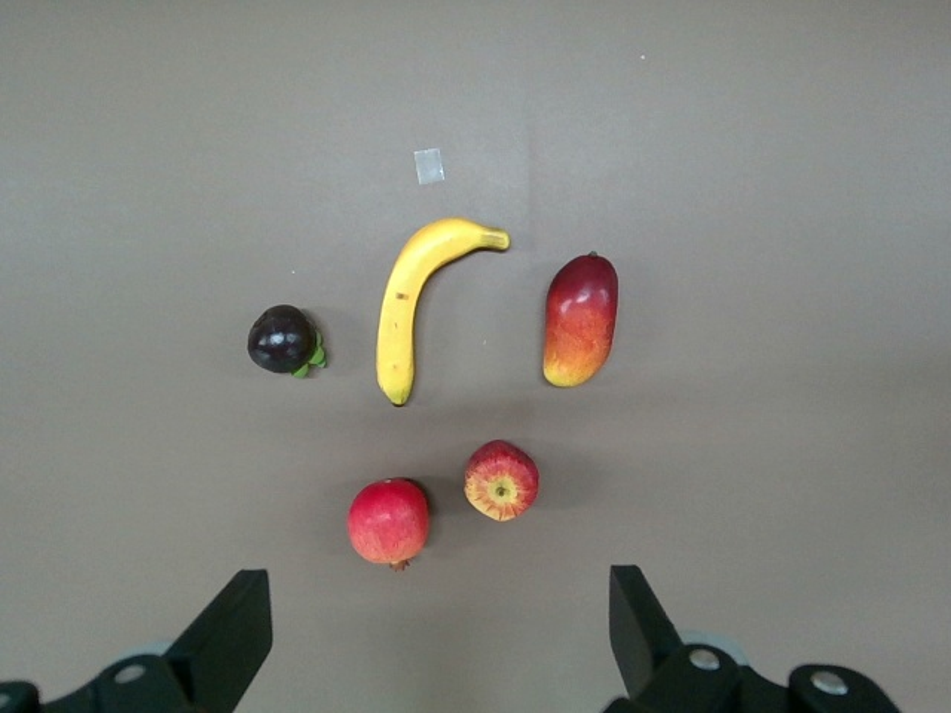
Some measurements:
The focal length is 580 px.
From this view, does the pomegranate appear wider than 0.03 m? yes
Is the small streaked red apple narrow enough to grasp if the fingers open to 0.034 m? no
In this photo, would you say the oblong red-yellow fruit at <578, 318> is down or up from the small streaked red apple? up
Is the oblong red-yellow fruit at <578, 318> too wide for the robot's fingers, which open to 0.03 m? yes
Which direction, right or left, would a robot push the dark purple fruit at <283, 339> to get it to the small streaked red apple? right
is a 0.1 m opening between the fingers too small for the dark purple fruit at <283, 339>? no
